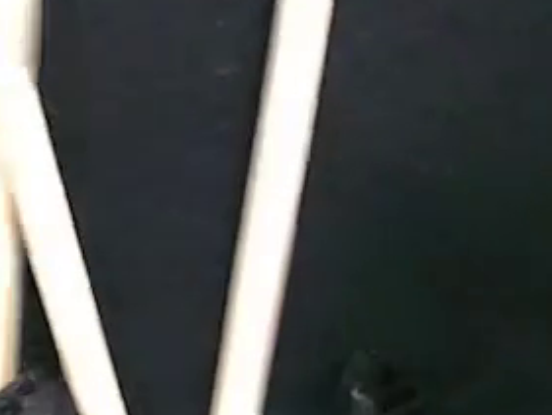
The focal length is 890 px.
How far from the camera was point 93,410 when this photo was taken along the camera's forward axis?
118 millimetres

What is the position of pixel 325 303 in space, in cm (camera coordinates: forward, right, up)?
(12.5, 0.7, -1.3)

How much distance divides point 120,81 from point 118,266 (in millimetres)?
25

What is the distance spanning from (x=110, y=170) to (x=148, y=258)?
0.043ft

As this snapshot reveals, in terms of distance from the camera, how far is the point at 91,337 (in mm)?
118

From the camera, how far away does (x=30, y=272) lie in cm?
11.9

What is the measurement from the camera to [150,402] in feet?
0.406

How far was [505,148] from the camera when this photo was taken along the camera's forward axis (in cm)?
12.6

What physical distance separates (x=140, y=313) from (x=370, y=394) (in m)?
0.032

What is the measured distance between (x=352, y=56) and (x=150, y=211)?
0.108 ft

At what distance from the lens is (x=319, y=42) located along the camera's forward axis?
117 millimetres

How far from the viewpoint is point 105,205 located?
0.387ft

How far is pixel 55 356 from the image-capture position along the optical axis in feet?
0.399

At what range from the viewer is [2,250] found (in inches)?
4.56

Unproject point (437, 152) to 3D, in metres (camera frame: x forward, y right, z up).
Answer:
(0.124, 0.021, 0.007)

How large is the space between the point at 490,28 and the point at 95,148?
0.053 meters

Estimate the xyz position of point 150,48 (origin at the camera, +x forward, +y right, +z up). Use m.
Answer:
(0.115, -0.016, 0.020)
